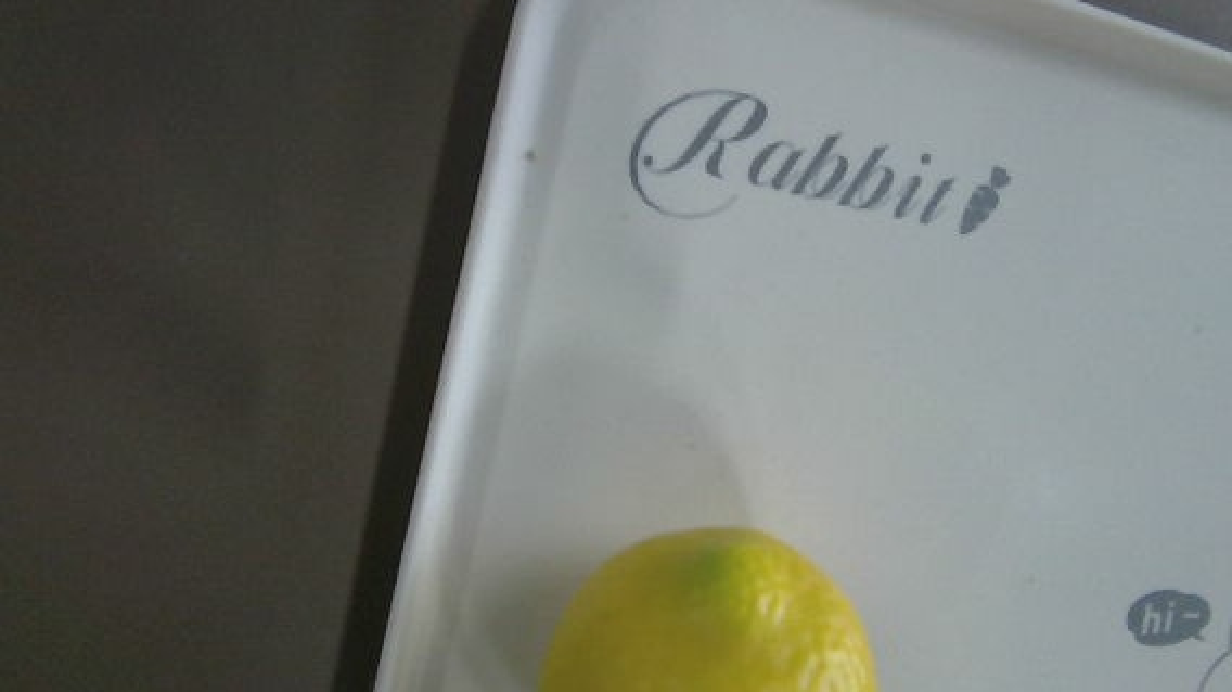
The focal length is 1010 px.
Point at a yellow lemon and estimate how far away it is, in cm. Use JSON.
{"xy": [706, 649], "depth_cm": 16.9}
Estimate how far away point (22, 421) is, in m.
0.180
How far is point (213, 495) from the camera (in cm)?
19.3
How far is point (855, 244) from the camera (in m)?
0.223
